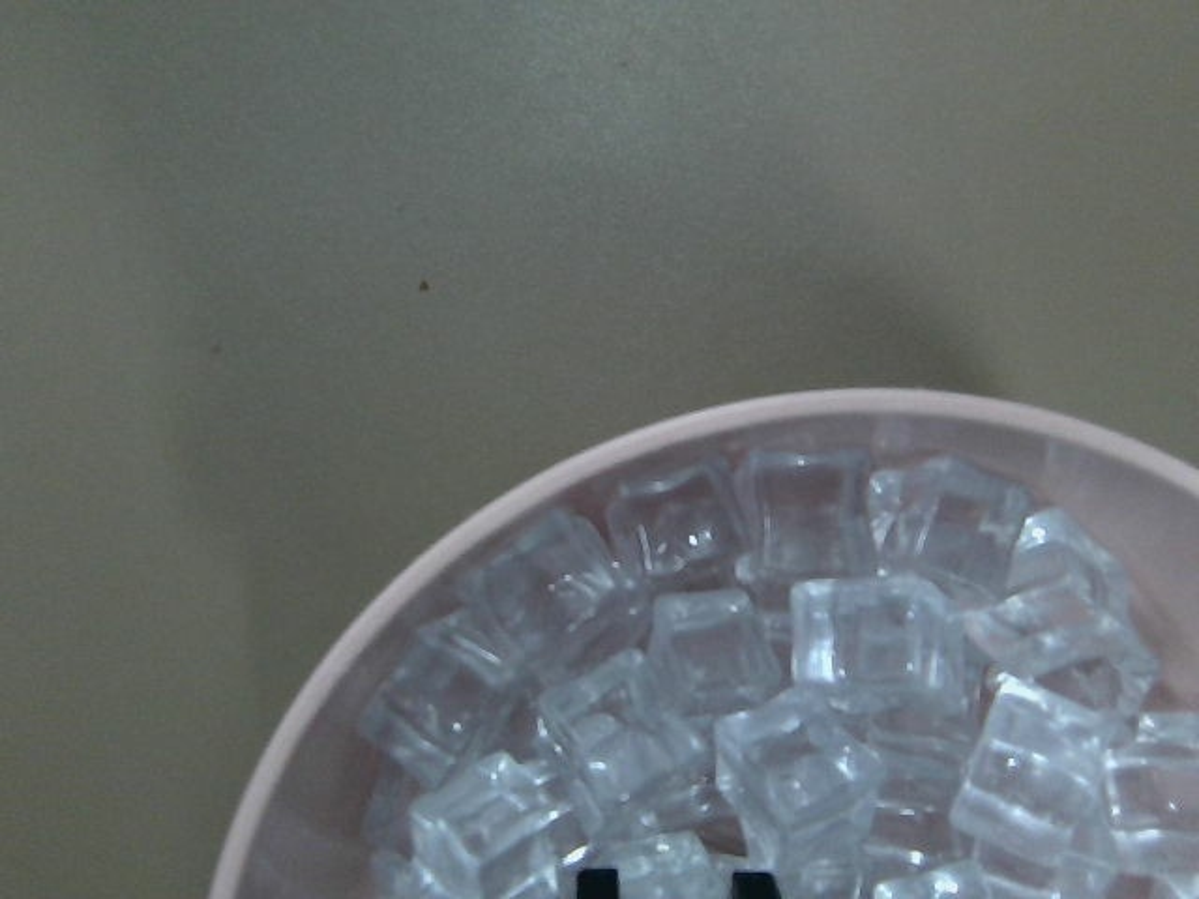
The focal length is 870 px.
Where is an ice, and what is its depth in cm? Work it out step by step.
Pixel: (677, 529)
Edge pixels: (615, 546), (738, 516)
Apparent span = √((738 − 615)² + (546 − 516)²) = 127 px
Actual span ≈ 2.6 cm
Depth = focal length × actual span ÷ apparent span = 870 × 2.6 ÷ 127 = 17.8 cm
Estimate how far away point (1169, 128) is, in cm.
21.8
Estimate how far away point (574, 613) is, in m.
0.170
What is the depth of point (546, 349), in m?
0.219
